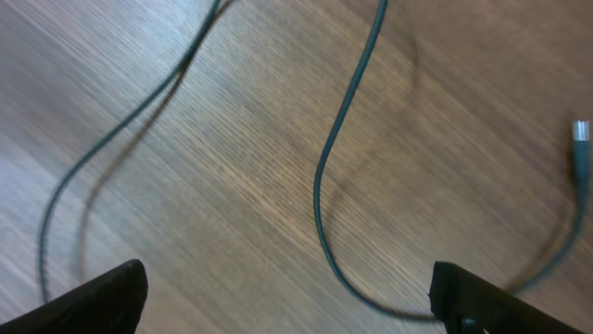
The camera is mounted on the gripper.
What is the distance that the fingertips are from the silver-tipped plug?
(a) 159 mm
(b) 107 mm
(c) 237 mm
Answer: (c) 237 mm
